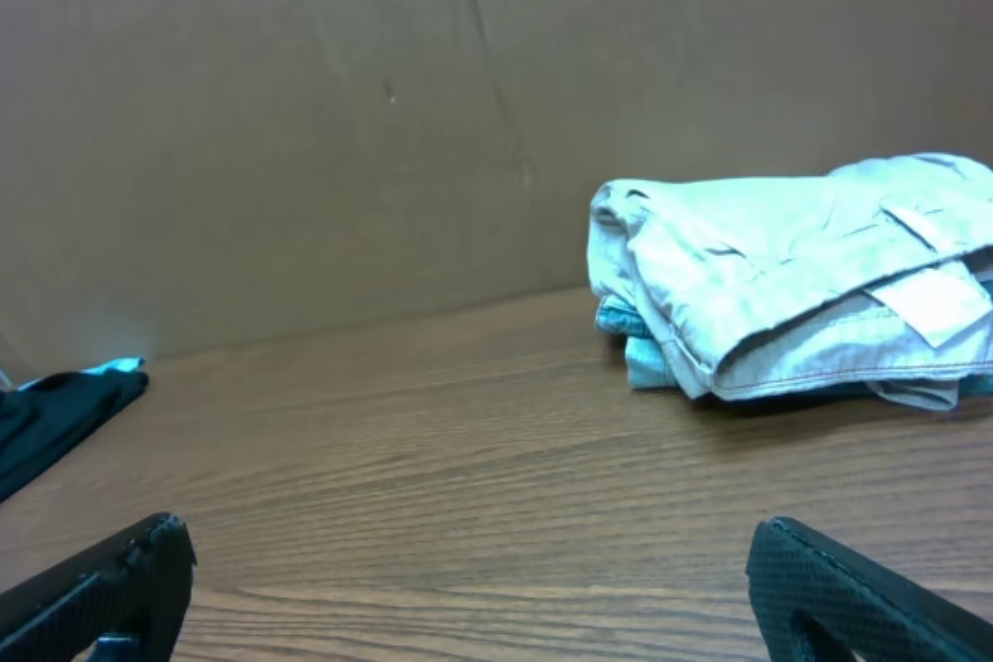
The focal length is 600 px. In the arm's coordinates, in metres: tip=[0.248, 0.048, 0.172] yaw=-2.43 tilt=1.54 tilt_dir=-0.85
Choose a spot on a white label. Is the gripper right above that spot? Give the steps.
White label: at (931, 302)
Spot straight below the gripper: below the image
Offset right in the image ≈ 0.224 m
Offset up in the image ≈ 0.224 m
Image right, in the arm's axes = (cos(yaw), sin(yaw)) = (cos(-2.43), sin(-2.43)) = (-0.757, -0.653)
Image up, in the arm's axes = (-sin(yaw), cos(yaw)) = (0.653, -0.757)
Move = offset right * image right + offset up * image up = 0.224 * (-0.757, -0.653) + 0.224 * (0.653, -0.757) = (-0.023, -0.316) m
Target = tip + move = (0.248, 0.048) + (-0.023, -0.316) = (0.225, -0.268) m
Length of the move = sqrt((-0.023)^2 + (-0.316)^2) = 0.317 m
Lined up (within 0.02 m)? 0.317 >= 0.02, so no
